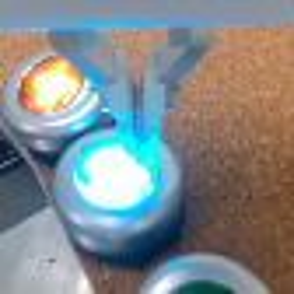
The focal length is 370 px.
Question: Which of the green button at pixel <201, 285> or the blue light would a wiper moving downward from the image's top border reach sooner?
Answer: the blue light

Question: If you listed the objects in the order a Hebrew reader scans a line, which comes last, the blue light or the green button at pixel <201, 285>?
Answer: the blue light

Question: Moving the blue light only sideways to close the gap with the green button at pixel <201, 285>, does it go left or right?
Answer: right

